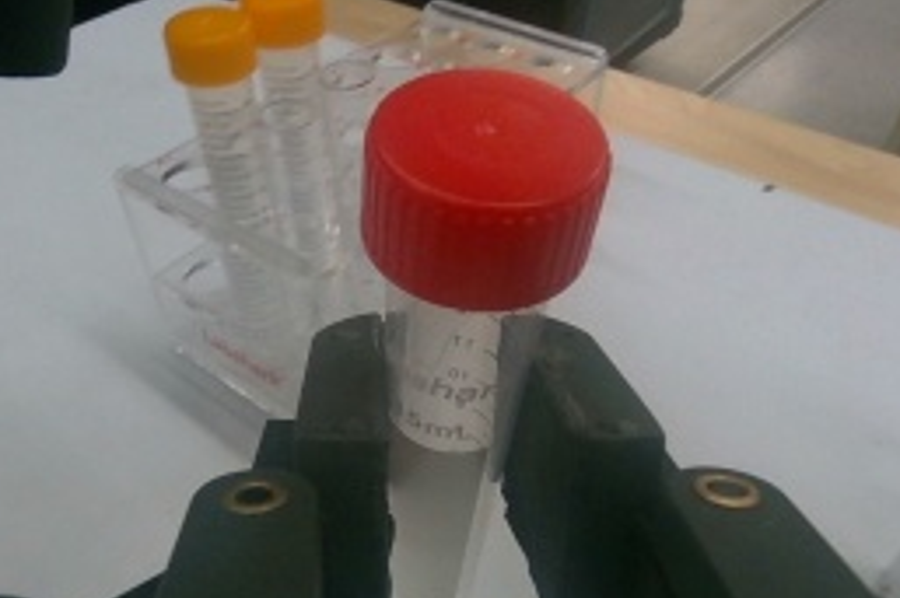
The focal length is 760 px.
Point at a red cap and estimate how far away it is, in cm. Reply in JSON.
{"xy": [488, 148], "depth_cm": 5.9}
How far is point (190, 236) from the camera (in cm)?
23.0
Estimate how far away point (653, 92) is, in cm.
44.1
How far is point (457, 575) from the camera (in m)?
0.104
